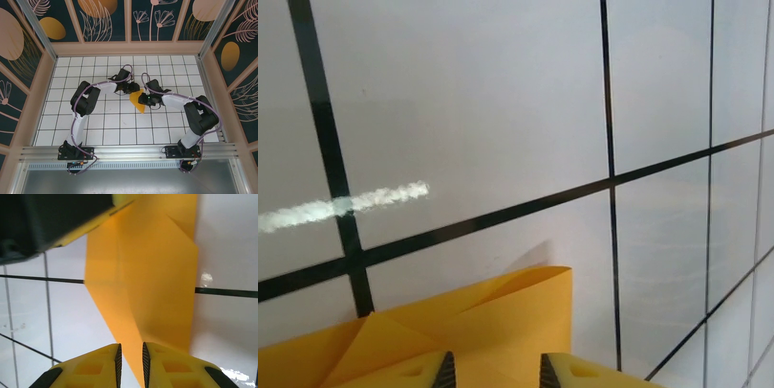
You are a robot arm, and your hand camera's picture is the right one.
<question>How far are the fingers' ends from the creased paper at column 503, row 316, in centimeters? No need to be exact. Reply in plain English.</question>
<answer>The distance separating the creased paper at column 503, row 316 from the fingertips is 2 cm.</answer>
